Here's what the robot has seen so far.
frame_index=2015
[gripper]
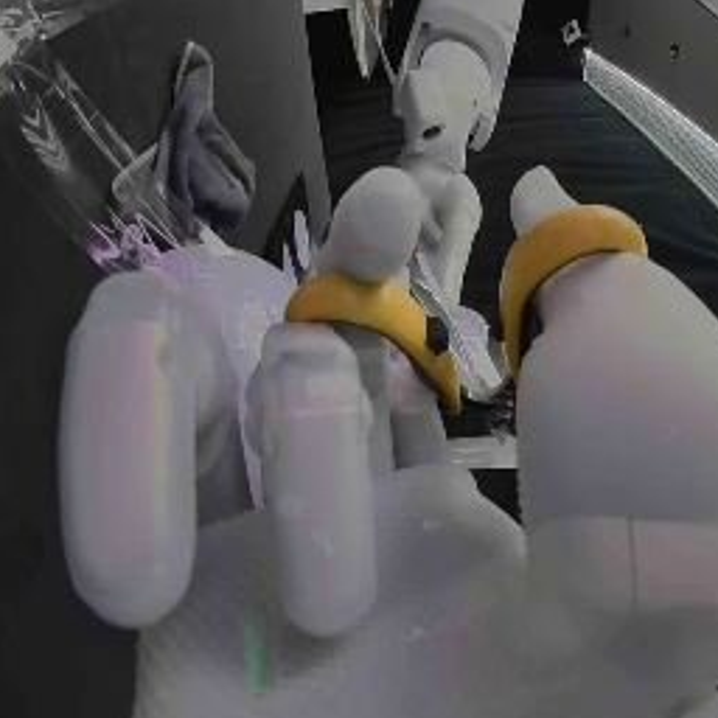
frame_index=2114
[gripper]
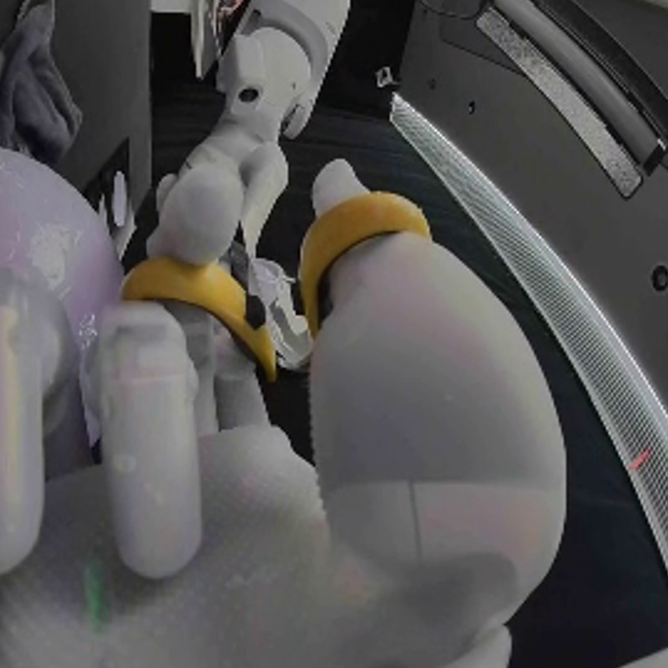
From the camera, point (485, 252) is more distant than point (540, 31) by 53.4 in.
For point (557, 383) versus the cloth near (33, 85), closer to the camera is the cloth near (33, 85).
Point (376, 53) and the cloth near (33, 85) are 118.5 in apart.
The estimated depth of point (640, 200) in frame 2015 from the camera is 51.2 in.
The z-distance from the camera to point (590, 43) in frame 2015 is 80.4 in.
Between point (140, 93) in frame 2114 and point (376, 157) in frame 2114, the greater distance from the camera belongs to point (376, 157) in frame 2114.
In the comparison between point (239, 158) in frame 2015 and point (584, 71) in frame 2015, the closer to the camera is point (239, 158) in frame 2015.
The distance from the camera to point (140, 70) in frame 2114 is 19.7 in.
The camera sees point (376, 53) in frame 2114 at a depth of 98.6 in.
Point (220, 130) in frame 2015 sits 13.6 in from the camera.
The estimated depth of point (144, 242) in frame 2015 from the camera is 7.5 in.
